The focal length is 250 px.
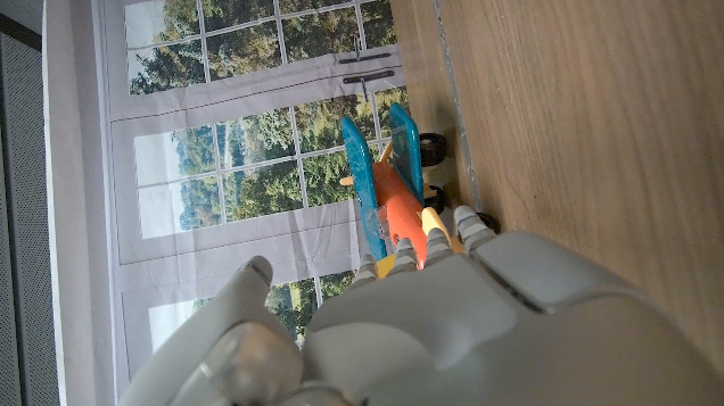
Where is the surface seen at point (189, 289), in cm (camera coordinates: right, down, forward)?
(-40.4, 18.6, 57.8)

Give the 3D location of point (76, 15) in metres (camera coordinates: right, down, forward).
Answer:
(-0.756, -0.456, 0.666)

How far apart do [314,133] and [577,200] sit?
0.53 meters

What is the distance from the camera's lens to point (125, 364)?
562 mm

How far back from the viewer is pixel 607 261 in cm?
16.1

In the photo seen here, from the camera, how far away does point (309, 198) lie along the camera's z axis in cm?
60.0

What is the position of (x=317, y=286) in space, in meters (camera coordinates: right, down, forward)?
(-0.105, 0.177, 0.579)

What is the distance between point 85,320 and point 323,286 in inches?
22.20

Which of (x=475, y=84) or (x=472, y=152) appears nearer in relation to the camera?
(x=475, y=84)

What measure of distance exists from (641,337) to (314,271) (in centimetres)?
57.1

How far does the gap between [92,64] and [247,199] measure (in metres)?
0.54

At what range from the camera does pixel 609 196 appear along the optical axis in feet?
0.50

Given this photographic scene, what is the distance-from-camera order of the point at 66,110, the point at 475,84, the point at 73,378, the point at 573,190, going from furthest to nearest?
1. the point at 66,110
2. the point at 73,378
3. the point at 475,84
4. the point at 573,190

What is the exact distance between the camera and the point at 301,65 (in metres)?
0.63

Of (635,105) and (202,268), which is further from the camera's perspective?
(202,268)

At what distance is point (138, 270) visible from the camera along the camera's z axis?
0.58 m

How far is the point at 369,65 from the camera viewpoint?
2.069 ft

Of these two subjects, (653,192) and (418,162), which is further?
(418,162)

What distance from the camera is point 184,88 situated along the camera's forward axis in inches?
25.02

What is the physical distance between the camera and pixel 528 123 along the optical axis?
0.695 feet

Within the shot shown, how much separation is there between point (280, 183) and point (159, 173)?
30.1 centimetres

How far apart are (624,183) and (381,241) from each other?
26.6 centimetres

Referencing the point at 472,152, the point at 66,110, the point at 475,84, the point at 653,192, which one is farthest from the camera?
the point at 66,110
